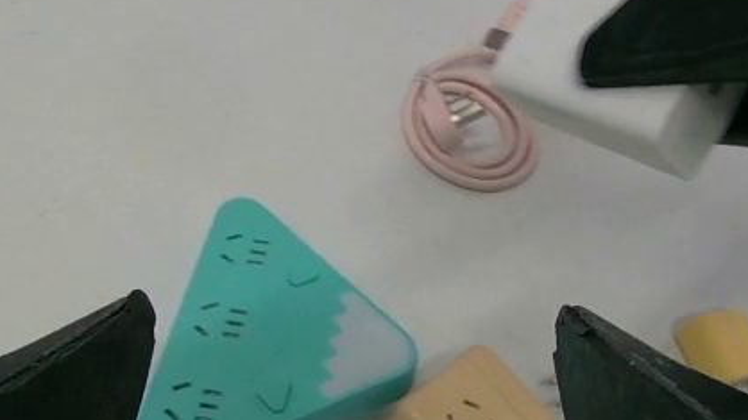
(1) Mirror this picture across its vertical midline: is the white plug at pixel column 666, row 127 now left or right of centre?
a. left
b. right
Solution: a. left
(2) If this picture were rotated 180 degrees, would the socket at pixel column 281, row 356 end up to the right or left of the white plug?
a. right
b. left
Solution: a. right
(3) Which would a lidar pulse from the camera bounce back from later: the white plug or the socket?
a. the white plug
b. the socket
Solution: b. the socket
(4) Which wording, farther from or closer to, turns 'the white plug is ___ the lens than the socket' into an incorrect statement?
a. closer to
b. farther from
Solution: b. farther from
